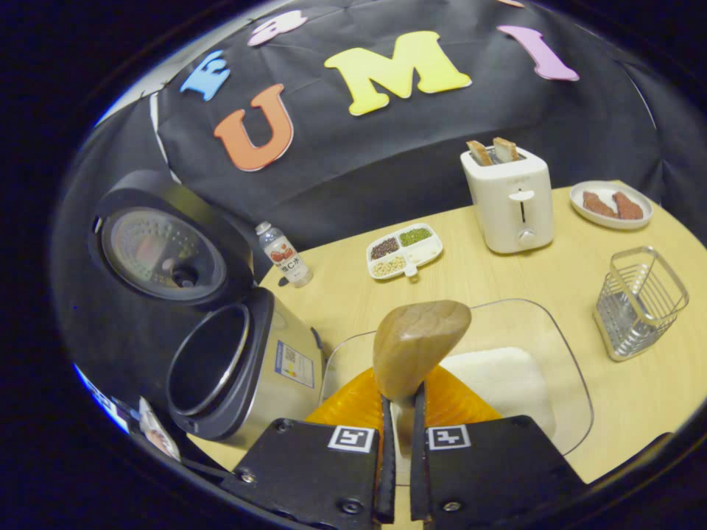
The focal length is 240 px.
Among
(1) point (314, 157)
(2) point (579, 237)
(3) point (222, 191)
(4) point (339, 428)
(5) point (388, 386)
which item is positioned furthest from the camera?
(3) point (222, 191)

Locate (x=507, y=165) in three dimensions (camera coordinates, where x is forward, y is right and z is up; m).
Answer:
(0.264, 0.217, 0.170)

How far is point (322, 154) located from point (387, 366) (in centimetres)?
70.0

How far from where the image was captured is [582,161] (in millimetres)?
372

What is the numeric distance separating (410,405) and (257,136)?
85.6 centimetres

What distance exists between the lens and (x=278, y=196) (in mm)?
753

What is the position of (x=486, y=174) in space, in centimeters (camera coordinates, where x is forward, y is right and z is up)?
(27.6, 18.3, 15.0)

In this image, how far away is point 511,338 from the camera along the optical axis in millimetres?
225

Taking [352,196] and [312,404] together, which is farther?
[352,196]

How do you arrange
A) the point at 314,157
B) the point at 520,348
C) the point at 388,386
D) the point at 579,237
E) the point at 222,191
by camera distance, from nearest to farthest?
the point at 388,386
the point at 520,348
the point at 579,237
the point at 314,157
the point at 222,191

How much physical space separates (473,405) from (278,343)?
0.21 meters

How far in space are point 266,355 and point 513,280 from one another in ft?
1.13

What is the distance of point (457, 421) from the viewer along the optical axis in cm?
6.9

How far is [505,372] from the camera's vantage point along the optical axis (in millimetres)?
196

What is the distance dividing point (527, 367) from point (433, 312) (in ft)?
0.71

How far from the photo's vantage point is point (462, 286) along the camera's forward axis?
34.0 cm

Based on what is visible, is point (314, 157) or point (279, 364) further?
point (314, 157)

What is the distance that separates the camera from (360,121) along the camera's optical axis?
55.1 cm

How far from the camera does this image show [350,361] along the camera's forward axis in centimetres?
32.7

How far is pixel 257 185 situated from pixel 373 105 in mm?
477

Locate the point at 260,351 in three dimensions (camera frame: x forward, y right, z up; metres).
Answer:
(0.208, -0.096, -0.094)

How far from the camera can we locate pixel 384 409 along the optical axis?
87mm

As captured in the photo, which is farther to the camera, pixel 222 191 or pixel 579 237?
pixel 222 191
